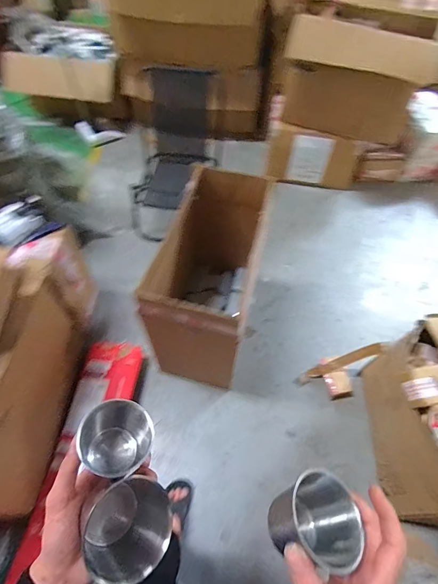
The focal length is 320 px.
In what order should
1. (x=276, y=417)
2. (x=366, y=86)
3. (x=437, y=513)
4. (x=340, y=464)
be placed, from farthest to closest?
(x=366, y=86) > (x=276, y=417) > (x=340, y=464) > (x=437, y=513)

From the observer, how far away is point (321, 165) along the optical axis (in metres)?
2.149

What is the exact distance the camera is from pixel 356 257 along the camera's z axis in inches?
77.47

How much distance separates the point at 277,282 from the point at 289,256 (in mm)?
199

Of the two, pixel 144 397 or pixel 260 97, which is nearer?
pixel 144 397

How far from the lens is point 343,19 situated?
5.424 feet

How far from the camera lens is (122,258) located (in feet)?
6.735

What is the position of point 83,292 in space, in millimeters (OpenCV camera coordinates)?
(-651, 4, 1564)

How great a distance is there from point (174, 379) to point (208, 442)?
0.966 ft

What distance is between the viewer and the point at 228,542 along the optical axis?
1.169 m

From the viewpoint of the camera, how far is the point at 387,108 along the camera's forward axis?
189.7 centimetres

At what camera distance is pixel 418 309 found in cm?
179.6

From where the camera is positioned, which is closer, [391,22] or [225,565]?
[225,565]

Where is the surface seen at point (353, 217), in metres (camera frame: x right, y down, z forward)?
(0.857, -0.475, 2.076)

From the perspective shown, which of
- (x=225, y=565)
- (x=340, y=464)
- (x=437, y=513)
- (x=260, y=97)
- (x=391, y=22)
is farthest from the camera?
(x=260, y=97)

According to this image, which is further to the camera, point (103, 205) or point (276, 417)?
point (103, 205)

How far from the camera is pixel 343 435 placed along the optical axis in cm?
133.0

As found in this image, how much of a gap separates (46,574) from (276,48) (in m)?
2.697

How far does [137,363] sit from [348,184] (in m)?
1.816

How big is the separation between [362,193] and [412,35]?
833 mm

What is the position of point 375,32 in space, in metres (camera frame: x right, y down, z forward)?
(0.803, -1.330, 1.666)

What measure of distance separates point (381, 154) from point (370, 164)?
8.8 cm

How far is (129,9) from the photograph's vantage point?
1.695 m
